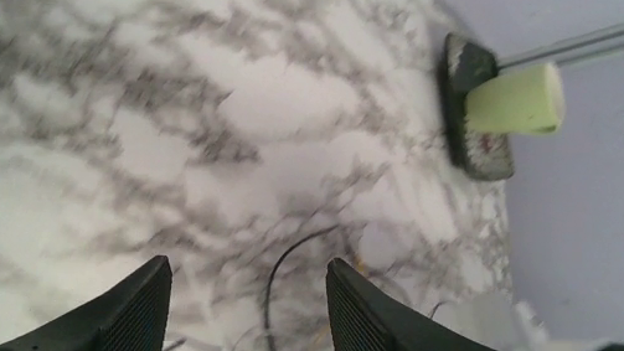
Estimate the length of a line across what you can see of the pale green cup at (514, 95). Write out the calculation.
Physical size ≈ 7.7 cm
Opposite edges: (514, 72), (514, 132)
Size in pixels = 132 - 72 = 60 px
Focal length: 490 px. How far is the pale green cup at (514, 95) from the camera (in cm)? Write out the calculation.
Distance = focal length · physical size / size in pixels = 490 · 7.7 / 60 = 62.9 cm
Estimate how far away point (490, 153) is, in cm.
71.6
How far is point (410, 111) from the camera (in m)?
0.564
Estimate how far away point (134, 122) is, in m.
0.295
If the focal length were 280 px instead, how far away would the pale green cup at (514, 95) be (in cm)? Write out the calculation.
Distance = focal length · physical size / size in pixels = 280 · 7.7 / 60 = 35.9 cm
